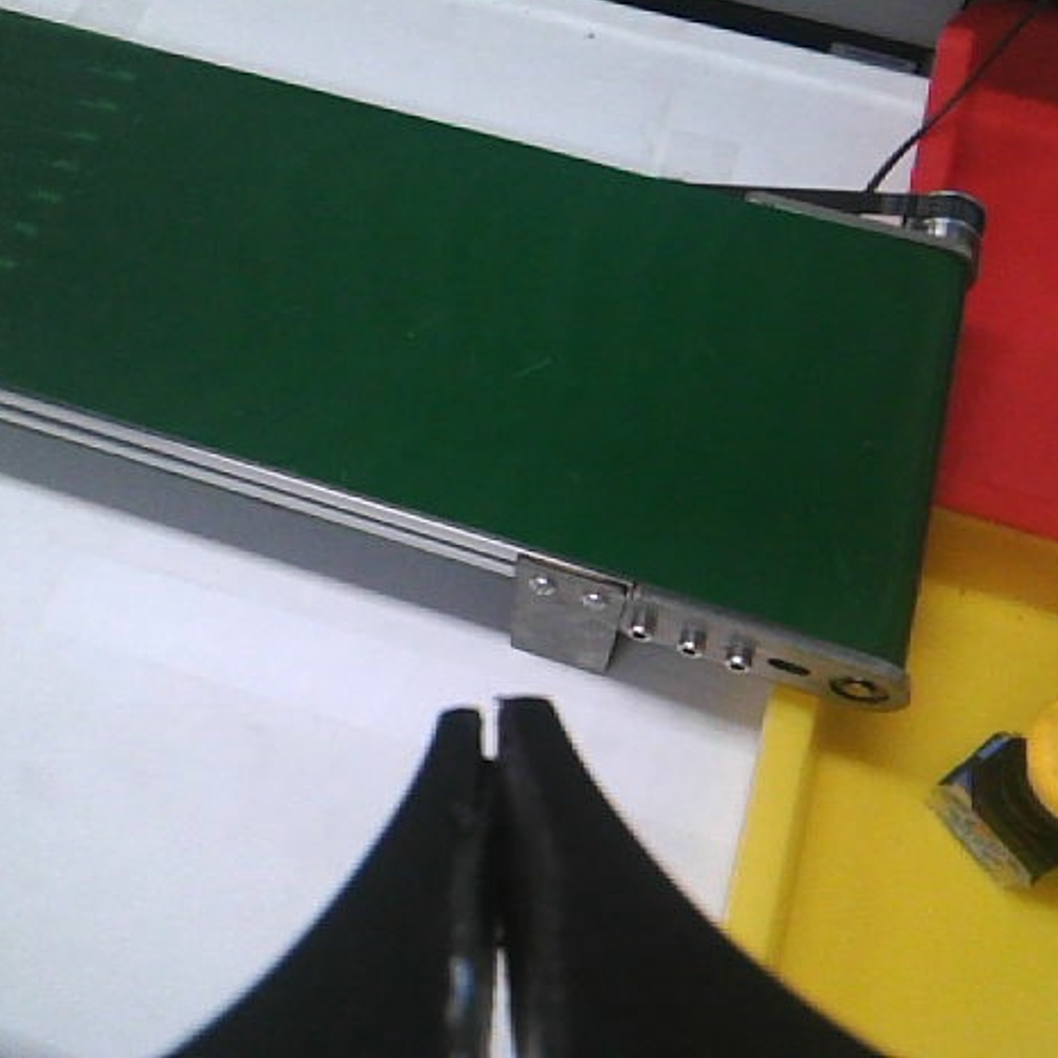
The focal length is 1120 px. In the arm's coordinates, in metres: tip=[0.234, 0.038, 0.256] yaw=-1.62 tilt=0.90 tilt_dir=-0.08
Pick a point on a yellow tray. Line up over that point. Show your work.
Yellow tray: at (859, 897)
Going straight down, the gripper lands at: (484, 1034)
Error right in the image ≈ 0.115 m
Error up in the image ≈ 0.036 m
Image right, in the arm's axes = (cos(yaw), sin(yaw)) = (cos(-1.62), sin(-1.62)) = (-0.049, -0.999)
Image up, in the arm's axes = (-sin(yaw), cos(yaw)) = (0.999, -0.049)
Move = error right × image right + error up × image up = 0.115 × (-0.049, -0.999) + 0.036 × (0.999, -0.049) = (0.030, -0.117) m
Goal = tip + move = (0.234, 0.038) + (0.030, -0.117) = (0.264, -0.079) m
Distance to move = √(0.030² + (-0.117)²) = 0.121 m
Lined up before moving (within 0.02 m)? 0.121 ≥ 0.02, so no
